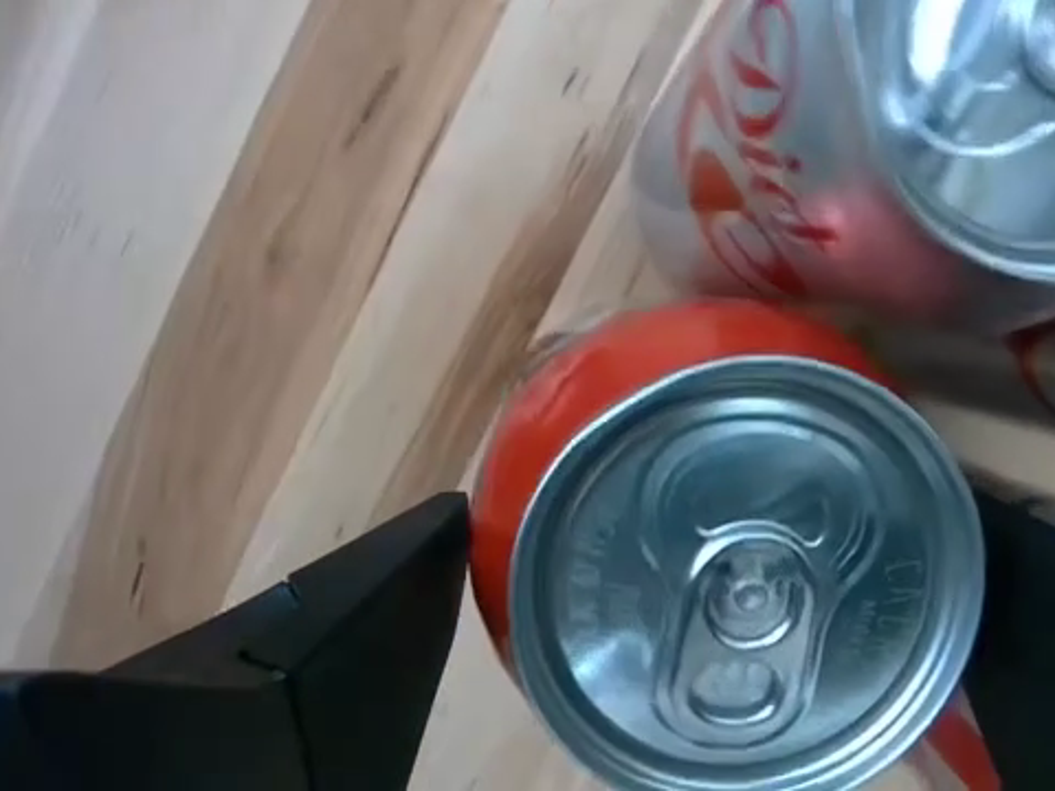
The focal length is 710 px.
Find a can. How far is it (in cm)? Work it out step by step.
Position in the image: (726, 539)
Edges: (473, 546), (981, 546)
Size in the image = 981 - 473 = 508 px
True size ≈ 6.1 cm
Distance from the camera = focal length · true size / size in the image = 710 · 6.1 / 508 = 8.5 cm
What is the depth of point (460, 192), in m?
0.186
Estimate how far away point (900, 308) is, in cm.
9.3
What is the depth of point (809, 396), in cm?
7.8
